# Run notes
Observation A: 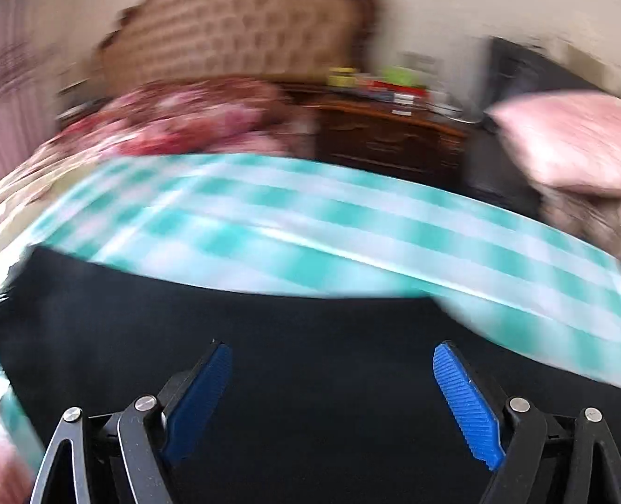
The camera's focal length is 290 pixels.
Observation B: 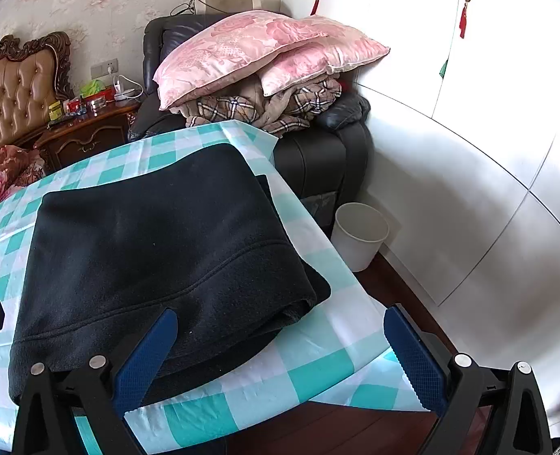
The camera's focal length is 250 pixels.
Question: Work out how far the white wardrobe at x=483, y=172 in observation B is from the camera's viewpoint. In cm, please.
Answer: about 55.3 cm

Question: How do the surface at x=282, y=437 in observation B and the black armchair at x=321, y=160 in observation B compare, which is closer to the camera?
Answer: the surface at x=282, y=437 in observation B

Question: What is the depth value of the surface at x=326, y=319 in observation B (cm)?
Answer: about 22.6 cm

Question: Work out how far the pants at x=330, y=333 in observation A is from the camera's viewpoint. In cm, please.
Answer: about 23.3 cm

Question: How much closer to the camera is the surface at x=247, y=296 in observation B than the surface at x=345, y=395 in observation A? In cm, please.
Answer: 4.1 cm

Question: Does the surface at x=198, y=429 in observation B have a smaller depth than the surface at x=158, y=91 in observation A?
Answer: yep

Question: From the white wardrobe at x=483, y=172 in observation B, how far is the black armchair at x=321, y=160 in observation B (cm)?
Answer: about 55.6 cm

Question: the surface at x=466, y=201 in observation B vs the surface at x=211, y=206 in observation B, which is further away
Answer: the surface at x=466, y=201 in observation B

